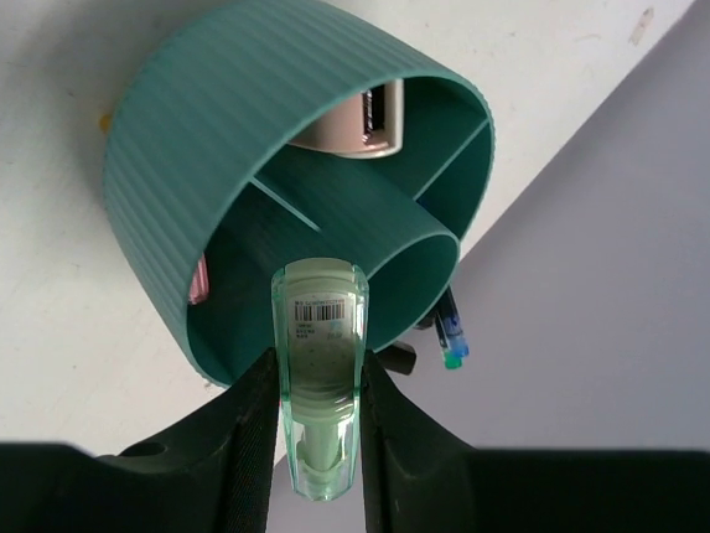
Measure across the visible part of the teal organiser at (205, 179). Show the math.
Real size: about 12.9 cm
Opposite edges: (189, 359), (377, 28)
Size in the image = sqrt((377 - 189)^2 + (359 - 28)^2) = 381 px
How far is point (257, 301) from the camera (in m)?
0.20
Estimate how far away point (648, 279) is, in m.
0.45
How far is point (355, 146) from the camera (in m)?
0.15
